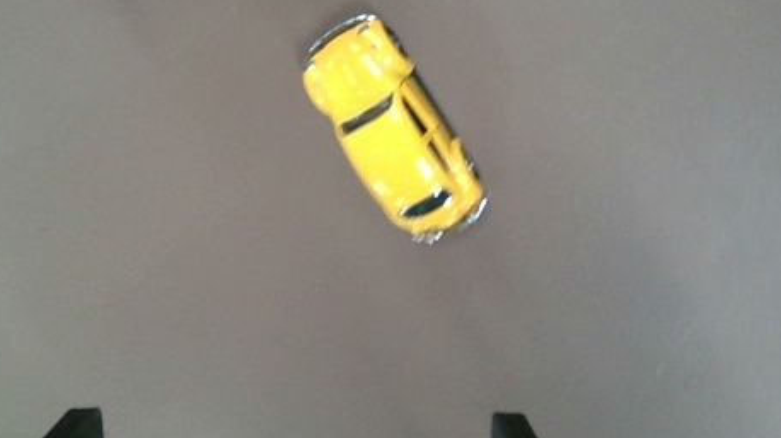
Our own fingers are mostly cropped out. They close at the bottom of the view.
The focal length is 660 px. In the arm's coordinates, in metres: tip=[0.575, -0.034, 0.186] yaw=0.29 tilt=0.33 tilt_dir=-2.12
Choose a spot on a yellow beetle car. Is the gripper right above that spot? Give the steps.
Yellow beetle car: pixel (416, 167)
Going straight down, the gripper lands at: (401, 209)
Gap right in the picture ≈ 0.006 m
Gap up in the picture ≈ 0.020 m
Picture right, in the arm's axes = (cos(yaw), sin(yaw)) = (cos(0.29), sin(0.29)) = (0.958, 0.286)
Picture up, in the arm's axes = (-sin(yaw), cos(yaw)) = (-0.286, 0.958)
Move = gap right × picture right + gap up × picture up = 0.006 × (0.958, 0.286) + 0.020 × (-0.286, 0.958) = (0.000, 0.021) m
Goal = tip + move = (0.575, -0.034) + (0.000, 0.021) = (0.575, -0.013) m
Length of the move = √(0.000² + 0.021²) = 0.021 m
Lined up (within 0.02 m)? 0.021 ≥ 0.02, so no
